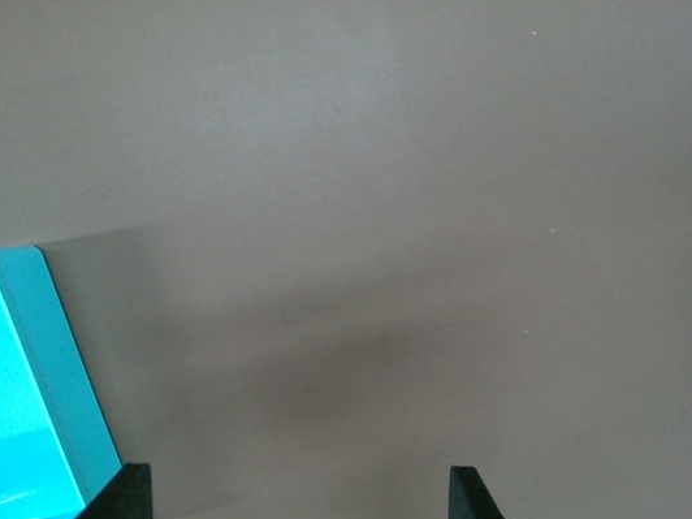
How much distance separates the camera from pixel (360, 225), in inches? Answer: 20.8 in
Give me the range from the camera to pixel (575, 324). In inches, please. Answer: 22.1 in
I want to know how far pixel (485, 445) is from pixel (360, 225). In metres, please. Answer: 0.294 m
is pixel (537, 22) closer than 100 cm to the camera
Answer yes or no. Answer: Yes
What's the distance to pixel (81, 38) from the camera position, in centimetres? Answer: 48.1 cm
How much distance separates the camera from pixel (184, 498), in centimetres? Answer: 56.0 cm
